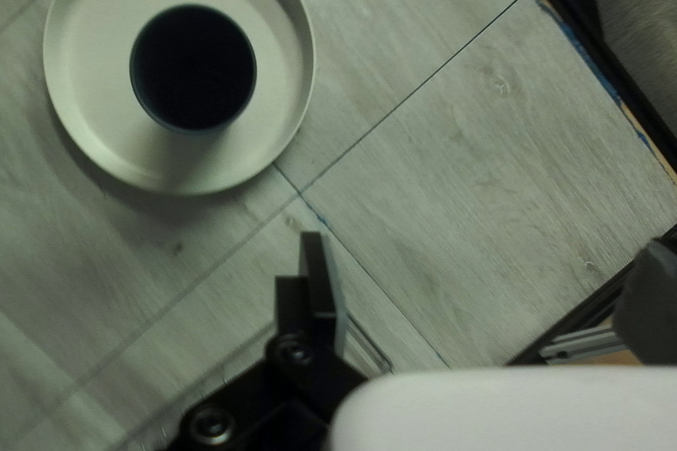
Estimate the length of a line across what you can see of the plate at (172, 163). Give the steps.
Actual size ≈ 24.7 cm
Opposite edges: (50, 95), (309, 95)
Size in the image = 309 − 50 = 259 px
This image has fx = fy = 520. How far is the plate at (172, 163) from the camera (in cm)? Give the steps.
Depth = focal length × actual size ÷ size in the image = 520 × 24.7 ÷ 259 = 49.6 cm
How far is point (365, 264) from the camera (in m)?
0.552
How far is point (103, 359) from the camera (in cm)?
55.5
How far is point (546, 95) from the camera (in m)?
0.534
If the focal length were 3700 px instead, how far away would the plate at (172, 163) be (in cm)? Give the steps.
Depth = focal length × actual size ÷ size in the image = 3700 × 24.7 ÷ 259 = 352.9 cm
